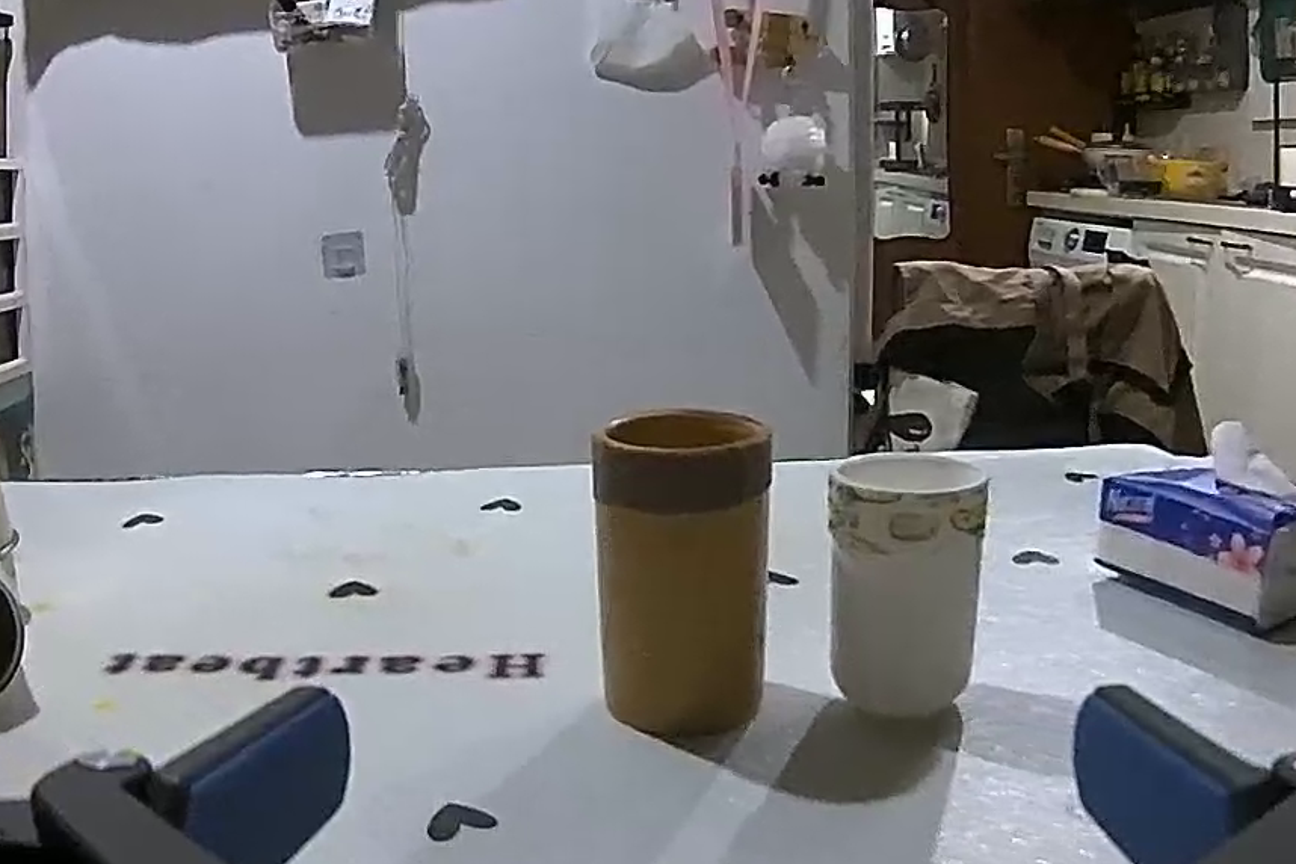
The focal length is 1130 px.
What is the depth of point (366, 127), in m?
1.308
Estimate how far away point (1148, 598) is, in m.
0.556
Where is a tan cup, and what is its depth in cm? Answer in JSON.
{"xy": [683, 484], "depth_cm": 41.1}
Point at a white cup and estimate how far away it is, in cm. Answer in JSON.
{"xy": [910, 517], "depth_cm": 41.1}
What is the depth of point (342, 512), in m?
0.714
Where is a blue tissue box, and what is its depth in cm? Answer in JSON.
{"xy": [1263, 558], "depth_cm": 48.7}
